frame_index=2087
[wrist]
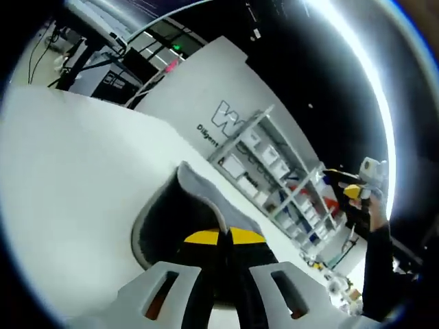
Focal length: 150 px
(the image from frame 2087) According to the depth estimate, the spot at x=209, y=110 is 2.55 m from the camera.
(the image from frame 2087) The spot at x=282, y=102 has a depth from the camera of 2.73 m.
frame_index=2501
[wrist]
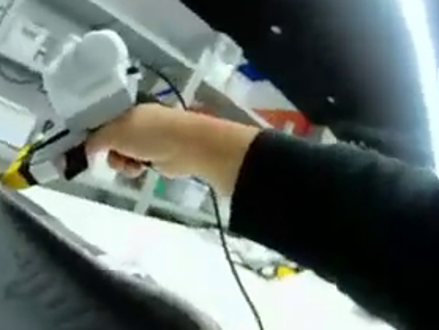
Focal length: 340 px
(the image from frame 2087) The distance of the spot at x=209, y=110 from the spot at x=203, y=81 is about 0.58 m.
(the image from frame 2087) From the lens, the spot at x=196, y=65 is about 2.19 m away.
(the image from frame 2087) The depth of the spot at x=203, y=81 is 2.34 m.
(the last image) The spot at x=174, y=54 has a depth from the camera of 2.44 m.
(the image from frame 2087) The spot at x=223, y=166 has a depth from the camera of 2.46 m.
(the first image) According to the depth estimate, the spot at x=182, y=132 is 2.54 m from the camera.
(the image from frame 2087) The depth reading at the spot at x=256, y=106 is 2.66 m.
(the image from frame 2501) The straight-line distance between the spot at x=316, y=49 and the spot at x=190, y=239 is 2.87 m.
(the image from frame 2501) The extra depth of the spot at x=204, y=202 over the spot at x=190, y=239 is 2.25 m.
